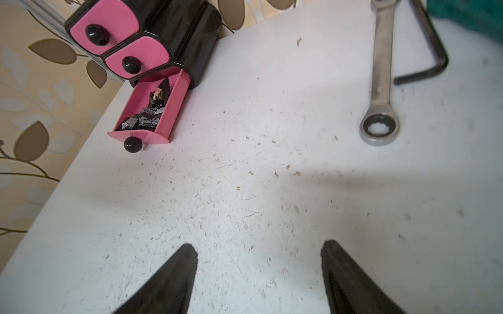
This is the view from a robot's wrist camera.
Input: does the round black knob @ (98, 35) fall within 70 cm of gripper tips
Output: yes
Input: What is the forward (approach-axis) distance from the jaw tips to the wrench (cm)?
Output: 11.4 cm
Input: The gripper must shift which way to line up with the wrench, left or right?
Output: right
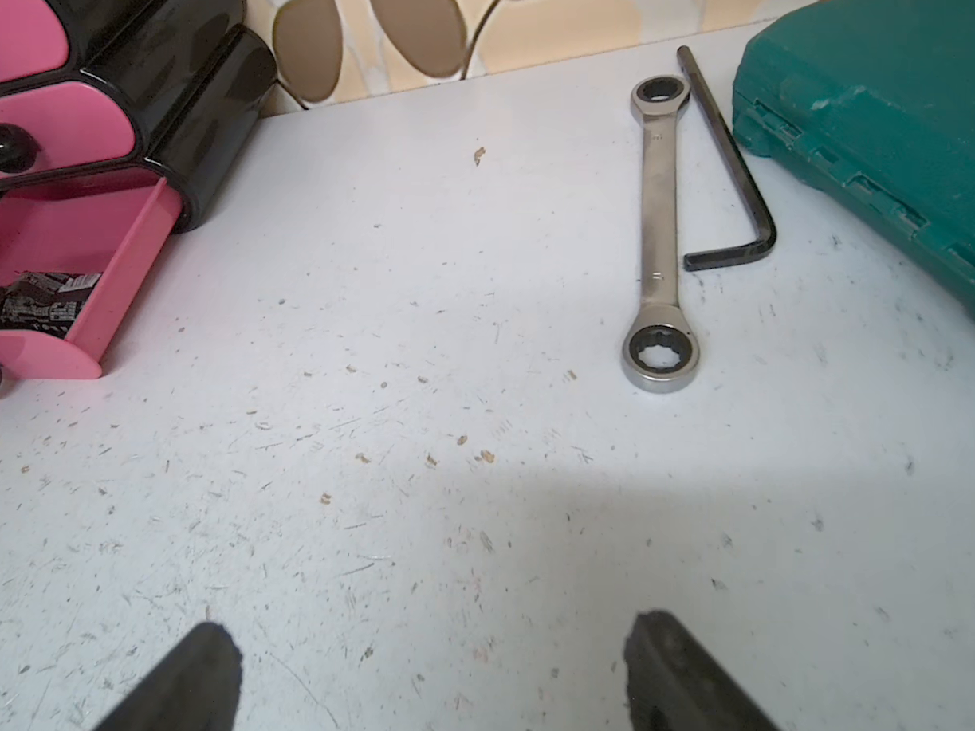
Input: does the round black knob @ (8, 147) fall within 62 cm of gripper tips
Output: yes
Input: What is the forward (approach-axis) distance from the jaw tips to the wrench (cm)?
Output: 16.8 cm
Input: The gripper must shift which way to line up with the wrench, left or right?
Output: right
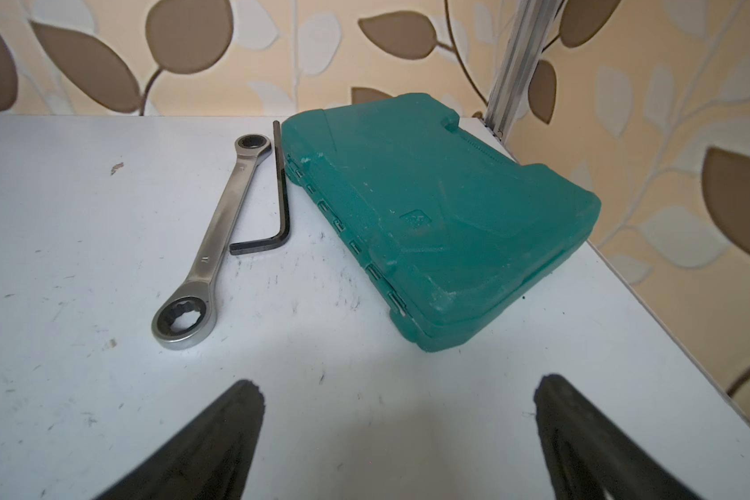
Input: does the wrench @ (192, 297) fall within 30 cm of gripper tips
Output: yes
